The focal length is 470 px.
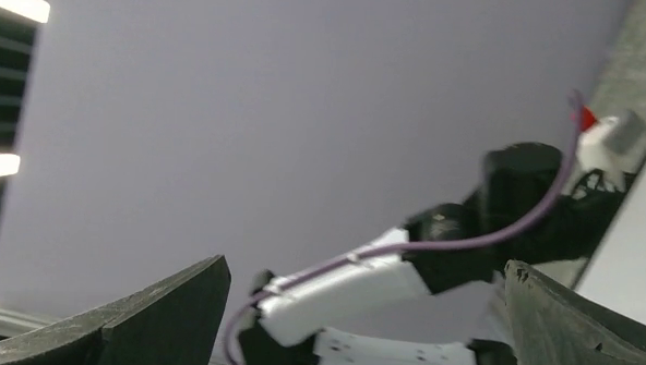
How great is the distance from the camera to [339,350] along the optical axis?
530 millimetres

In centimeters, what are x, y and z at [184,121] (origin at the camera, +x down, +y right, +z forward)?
(-9.8, -21.9, 80.4)

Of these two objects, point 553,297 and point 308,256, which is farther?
point 308,256

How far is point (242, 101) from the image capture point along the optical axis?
79.7cm

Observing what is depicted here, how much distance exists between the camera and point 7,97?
3.09 metres

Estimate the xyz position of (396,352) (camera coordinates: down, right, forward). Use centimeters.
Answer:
(20.0, 8.7, 54.0)

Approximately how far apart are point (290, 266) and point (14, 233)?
45.5 cm

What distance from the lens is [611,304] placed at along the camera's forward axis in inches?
13.08

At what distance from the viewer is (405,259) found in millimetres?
441

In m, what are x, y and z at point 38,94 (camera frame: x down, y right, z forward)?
(-0.136, -0.438, 0.801)

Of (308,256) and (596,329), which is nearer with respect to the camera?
(596,329)

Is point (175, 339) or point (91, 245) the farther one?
point (91, 245)

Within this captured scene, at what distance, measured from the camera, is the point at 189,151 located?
0.81 meters

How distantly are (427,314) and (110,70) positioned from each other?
2.233ft

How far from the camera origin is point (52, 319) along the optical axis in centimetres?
87.1

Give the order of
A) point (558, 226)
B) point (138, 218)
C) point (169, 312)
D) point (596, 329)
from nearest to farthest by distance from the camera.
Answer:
point (596, 329)
point (169, 312)
point (558, 226)
point (138, 218)

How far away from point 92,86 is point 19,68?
276.2cm

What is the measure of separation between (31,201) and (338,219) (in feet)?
1.65

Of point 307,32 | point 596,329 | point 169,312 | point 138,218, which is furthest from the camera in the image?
point 138,218

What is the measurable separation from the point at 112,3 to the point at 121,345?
79.3 cm

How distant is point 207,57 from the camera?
784 mm

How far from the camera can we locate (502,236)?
40.4 cm

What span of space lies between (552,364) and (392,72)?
2.376 feet
